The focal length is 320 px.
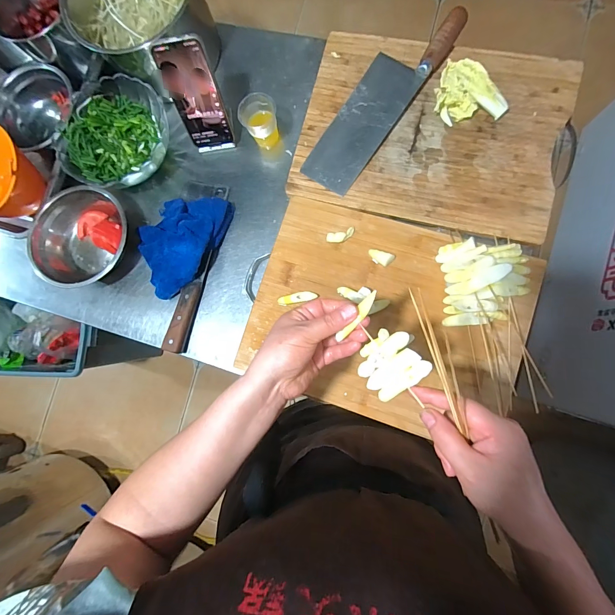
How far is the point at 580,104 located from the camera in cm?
138.0

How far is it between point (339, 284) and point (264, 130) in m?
0.281

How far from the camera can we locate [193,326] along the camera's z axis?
543mm

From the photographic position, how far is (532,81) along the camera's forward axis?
1.639 ft

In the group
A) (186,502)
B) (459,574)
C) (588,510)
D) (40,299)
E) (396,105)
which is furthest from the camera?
(588,510)

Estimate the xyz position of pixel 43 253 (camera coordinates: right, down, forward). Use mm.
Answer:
(-451, -92, 552)

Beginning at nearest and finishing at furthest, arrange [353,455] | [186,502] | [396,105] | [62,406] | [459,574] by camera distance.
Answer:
[459,574]
[186,502]
[353,455]
[396,105]
[62,406]

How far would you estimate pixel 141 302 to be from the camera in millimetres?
559

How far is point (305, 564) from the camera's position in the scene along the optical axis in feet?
0.639

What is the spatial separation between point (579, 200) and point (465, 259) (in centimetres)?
105.3

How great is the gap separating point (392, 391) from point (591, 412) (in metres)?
0.879

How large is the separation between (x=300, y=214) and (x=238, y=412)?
33.5 cm

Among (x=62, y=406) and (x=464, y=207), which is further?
(x=62, y=406)

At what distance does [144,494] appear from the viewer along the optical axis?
0.302 metres

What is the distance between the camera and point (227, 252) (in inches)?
21.80

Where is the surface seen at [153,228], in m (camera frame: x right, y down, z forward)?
(-0.262, -0.134, 0.549)

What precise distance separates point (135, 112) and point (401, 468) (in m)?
0.705

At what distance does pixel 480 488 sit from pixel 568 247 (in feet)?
3.949

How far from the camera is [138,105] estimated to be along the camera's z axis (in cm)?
57.5

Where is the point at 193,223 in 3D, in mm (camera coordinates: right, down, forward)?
(-183, -135, 518)

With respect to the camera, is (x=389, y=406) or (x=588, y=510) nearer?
(x=389, y=406)

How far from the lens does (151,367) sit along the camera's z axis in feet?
4.598

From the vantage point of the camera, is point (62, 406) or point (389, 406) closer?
point (389, 406)
